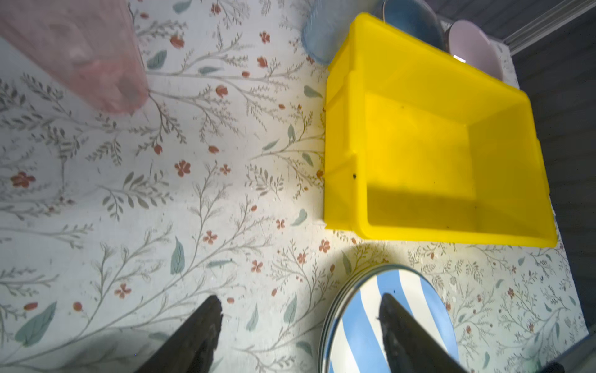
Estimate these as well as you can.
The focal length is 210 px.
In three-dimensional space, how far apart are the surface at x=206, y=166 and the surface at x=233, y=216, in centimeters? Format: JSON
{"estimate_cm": 6.3}
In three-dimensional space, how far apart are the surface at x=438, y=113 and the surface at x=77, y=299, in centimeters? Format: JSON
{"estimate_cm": 56.8}
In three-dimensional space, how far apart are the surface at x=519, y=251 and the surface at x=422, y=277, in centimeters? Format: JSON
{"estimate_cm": 34.1}
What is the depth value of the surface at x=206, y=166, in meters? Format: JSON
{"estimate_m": 0.247}
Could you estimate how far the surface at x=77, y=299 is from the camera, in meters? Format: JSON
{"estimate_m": 0.188}
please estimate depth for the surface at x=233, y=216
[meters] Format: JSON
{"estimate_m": 0.248}
